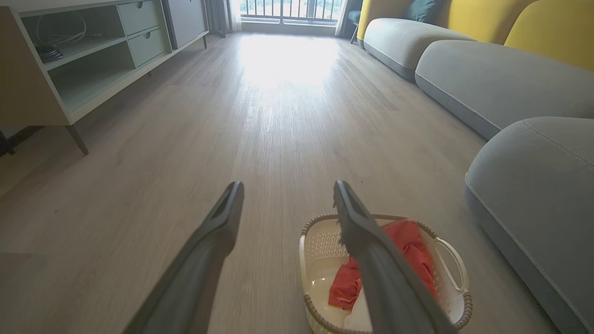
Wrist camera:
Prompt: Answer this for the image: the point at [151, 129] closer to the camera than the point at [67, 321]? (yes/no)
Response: no

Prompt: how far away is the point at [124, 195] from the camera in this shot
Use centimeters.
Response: 74.3

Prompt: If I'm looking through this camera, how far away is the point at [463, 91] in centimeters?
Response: 121.8

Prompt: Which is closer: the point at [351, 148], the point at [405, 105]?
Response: point at [351, 148]

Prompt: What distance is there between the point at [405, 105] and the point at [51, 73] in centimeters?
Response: 191.8

